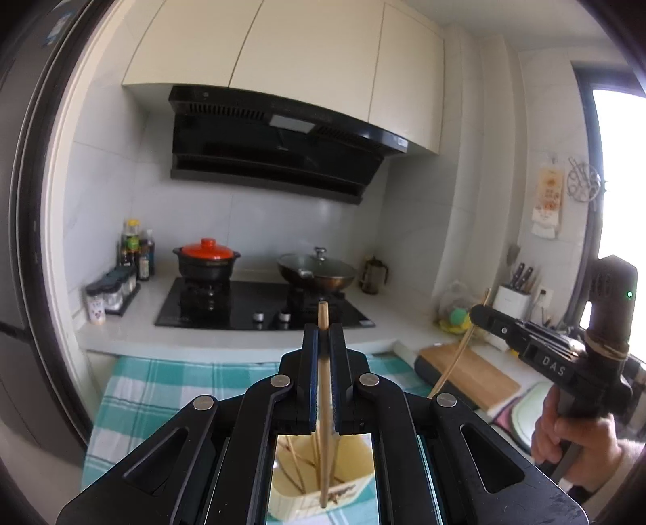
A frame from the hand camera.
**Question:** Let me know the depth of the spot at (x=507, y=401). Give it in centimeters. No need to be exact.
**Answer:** around 46 centimeters

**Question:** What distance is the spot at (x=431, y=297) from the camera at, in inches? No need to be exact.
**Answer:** around 38 inches

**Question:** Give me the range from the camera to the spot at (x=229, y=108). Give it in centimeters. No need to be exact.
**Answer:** around 65 centimeters

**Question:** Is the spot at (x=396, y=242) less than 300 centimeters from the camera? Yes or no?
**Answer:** yes

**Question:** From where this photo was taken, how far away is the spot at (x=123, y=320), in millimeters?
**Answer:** around 565 millimeters

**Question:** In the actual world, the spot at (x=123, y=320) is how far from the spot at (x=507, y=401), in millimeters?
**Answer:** around 1127 millimeters

